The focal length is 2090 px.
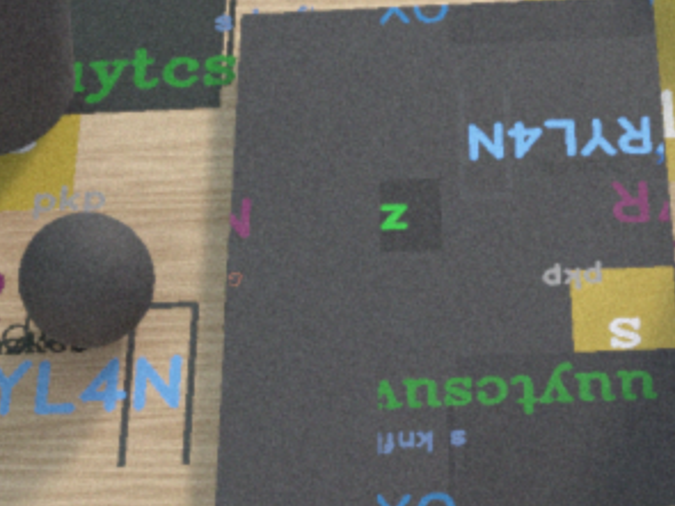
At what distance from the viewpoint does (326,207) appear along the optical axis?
2.234 feet

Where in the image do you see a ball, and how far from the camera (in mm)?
[85, 280], 640 mm

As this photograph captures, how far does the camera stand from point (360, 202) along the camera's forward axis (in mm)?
681

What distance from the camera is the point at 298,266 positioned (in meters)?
0.668

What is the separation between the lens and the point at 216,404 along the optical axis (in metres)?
0.655

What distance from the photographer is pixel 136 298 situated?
0.649 metres

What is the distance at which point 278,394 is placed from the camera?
2.103 feet

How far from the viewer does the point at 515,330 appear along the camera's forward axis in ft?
2.120

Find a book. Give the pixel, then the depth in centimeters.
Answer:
(449, 285), 65.9 centimeters

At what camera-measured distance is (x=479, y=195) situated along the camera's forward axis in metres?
0.678
